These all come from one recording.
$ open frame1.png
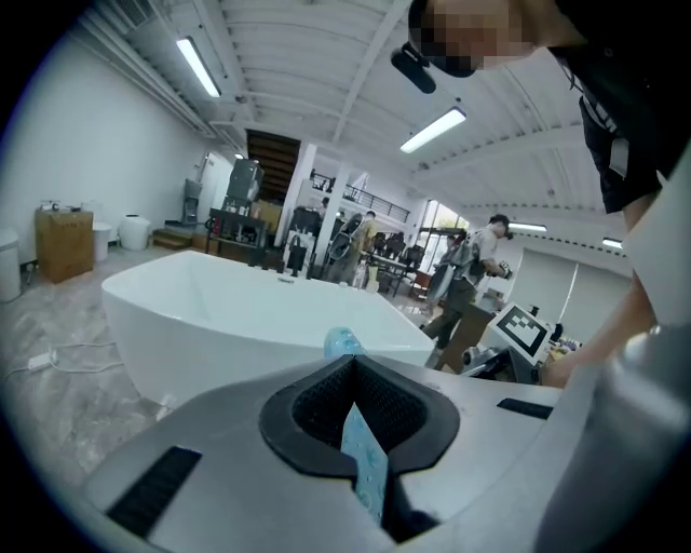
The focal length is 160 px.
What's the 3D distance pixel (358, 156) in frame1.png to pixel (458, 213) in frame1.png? I get 3.05 meters.
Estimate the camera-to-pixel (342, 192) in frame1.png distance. That's 3.03 meters.
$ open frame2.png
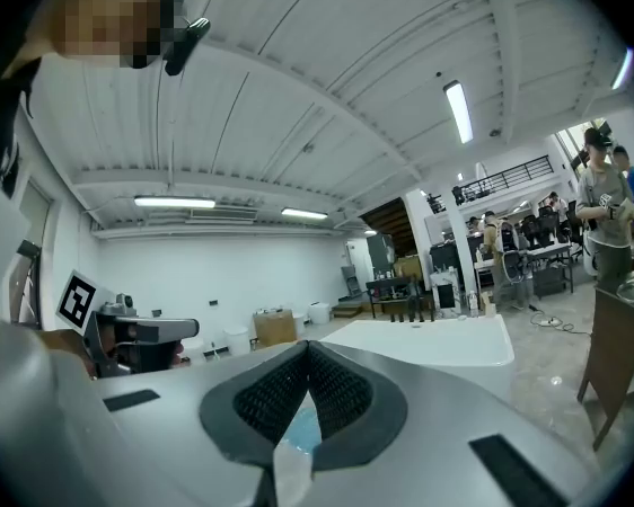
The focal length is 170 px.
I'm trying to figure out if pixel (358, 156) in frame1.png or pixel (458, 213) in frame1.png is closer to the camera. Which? Pixel (358, 156) in frame1.png is closer.
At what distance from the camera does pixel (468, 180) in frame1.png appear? 2.63 meters from the camera.
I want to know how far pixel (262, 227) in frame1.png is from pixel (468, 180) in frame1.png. 4.05 meters
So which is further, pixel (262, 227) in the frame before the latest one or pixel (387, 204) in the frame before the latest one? Pixel (387, 204) in the frame before the latest one, I'd say.
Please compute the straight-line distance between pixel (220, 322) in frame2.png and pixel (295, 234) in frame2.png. Around 2.98 meters.
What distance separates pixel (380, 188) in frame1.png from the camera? Pixel (380, 188) in frame1.png sits about 5.84 meters away.
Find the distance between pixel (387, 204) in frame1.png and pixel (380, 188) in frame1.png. 0.68 meters
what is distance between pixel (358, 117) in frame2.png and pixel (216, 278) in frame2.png roughly 3.68 meters
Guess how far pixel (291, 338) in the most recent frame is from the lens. About 3.15 meters from the camera.
